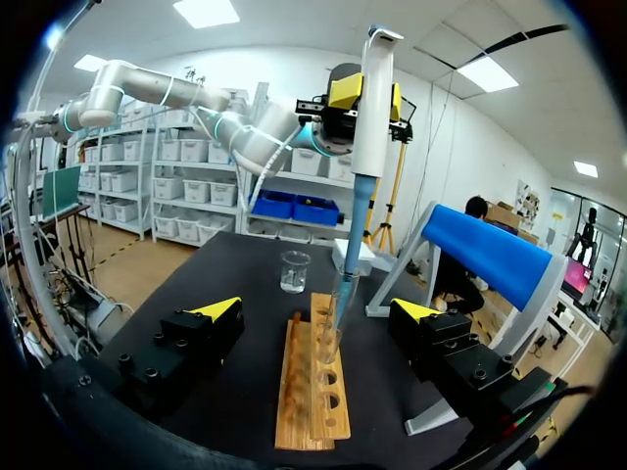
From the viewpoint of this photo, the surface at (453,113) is 83.6in away.
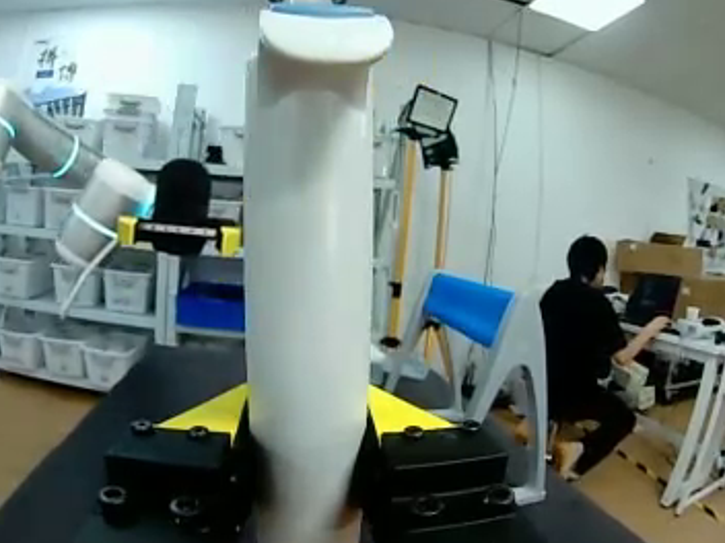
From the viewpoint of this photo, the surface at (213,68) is 98.6in away.
